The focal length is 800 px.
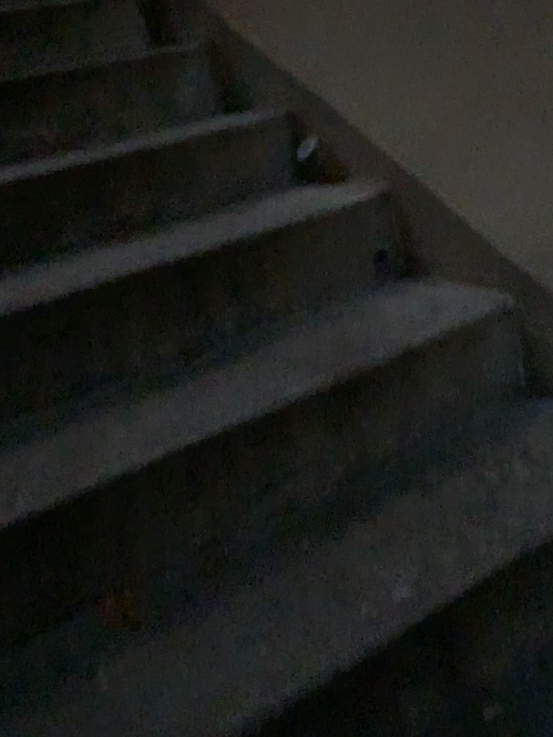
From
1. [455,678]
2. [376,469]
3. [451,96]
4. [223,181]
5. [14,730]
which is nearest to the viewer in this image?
[14,730]

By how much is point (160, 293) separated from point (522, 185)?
0.65 meters

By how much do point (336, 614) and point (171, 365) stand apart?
0.56m

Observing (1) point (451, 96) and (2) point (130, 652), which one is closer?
(2) point (130, 652)

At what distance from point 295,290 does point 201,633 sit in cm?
74

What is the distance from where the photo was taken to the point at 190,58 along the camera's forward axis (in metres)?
2.03

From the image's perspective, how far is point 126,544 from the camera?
1.12m

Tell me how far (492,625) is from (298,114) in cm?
121

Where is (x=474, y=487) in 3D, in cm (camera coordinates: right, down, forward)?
(29, 18, 120)

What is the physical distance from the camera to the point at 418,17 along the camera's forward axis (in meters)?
1.38

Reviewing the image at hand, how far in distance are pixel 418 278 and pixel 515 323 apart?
0.25 meters

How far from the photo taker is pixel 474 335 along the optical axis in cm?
140

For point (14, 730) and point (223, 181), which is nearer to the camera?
point (14, 730)

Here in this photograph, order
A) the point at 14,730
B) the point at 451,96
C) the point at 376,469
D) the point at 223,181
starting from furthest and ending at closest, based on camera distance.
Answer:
the point at 223,181 → the point at 451,96 → the point at 376,469 → the point at 14,730

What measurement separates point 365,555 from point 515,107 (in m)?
0.74

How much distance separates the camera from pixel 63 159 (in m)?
1.59

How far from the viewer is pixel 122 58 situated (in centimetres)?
198

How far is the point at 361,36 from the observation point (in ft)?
5.04

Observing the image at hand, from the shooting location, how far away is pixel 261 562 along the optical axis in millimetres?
1136

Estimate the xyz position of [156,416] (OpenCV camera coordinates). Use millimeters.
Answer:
(-177, 71, 1189)

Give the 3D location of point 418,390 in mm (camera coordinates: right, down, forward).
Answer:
(240, 38, 1359)

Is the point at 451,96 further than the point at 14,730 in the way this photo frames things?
Yes

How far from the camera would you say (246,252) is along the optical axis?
1.49 metres
